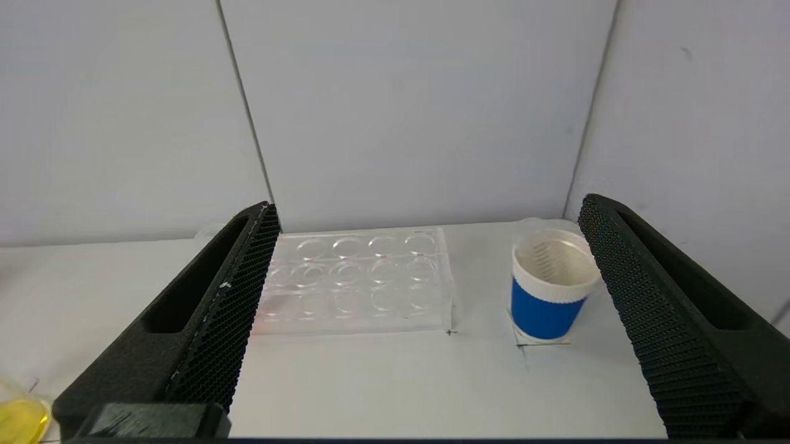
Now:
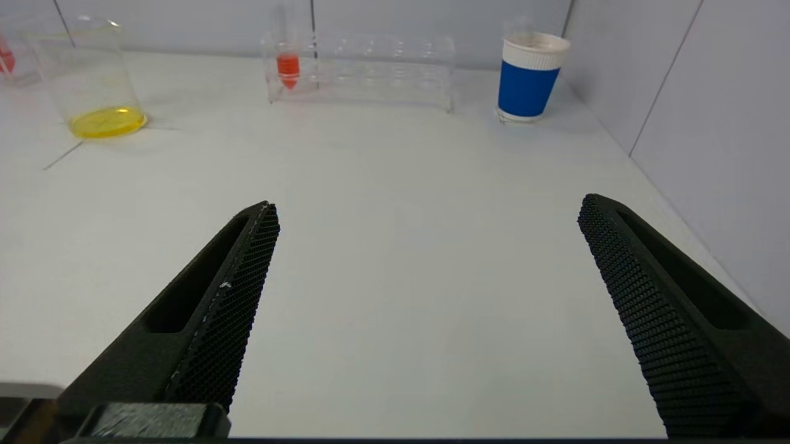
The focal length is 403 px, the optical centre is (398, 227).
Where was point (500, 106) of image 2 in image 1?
[515, 321]
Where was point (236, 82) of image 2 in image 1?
hidden
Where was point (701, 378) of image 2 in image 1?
on the gripper
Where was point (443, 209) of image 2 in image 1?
out of view
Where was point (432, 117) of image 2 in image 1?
[429, 350]
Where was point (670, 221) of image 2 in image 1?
out of view
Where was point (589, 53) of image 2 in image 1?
hidden
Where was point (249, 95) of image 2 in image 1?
hidden
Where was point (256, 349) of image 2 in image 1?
out of view
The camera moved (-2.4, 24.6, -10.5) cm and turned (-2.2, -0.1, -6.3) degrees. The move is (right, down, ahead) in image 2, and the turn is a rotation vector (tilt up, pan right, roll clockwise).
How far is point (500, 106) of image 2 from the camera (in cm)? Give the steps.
Same point in image 1: (515, 321)
Lens distortion: small
Without the rotation = (515, 321) rotated by (2.2, 0.1, 6.3) degrees = (505, 317)
Parallax in y = 317 − 106 = 211 px
Pixels from centre = 317 − 227 = 90 px
Depth = (focal length × move down − pixels from centre × move ahead) ÷ parallax = (403 × 24.6 − 90 × (-10.5)) ÷ 211 = (9913.8 − (-945)) ÷ 211 = 10858.8 ÷ 211 = 51.5 cm
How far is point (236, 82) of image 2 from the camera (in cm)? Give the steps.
Same point in image 1: hidden, so can't triangulate
Depth by eye ≈ 56.6 cm
